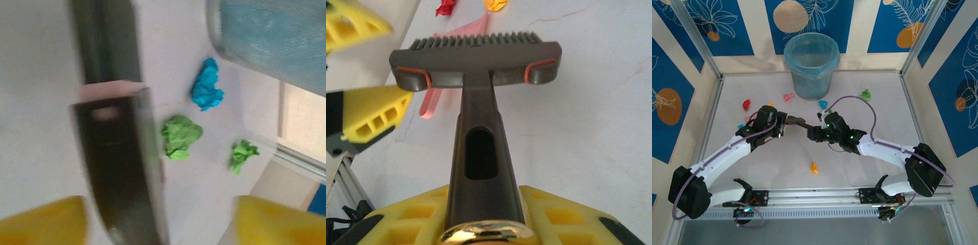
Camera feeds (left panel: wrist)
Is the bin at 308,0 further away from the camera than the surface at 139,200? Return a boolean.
True
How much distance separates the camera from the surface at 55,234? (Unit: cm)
Approximately 7.4 centimetres
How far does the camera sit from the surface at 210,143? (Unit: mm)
Approximately 487 millimetres
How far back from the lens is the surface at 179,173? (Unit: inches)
Approximately 17.4 inches
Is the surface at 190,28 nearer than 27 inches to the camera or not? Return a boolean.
True
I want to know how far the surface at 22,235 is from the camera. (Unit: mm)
Approximately 74 millimetres
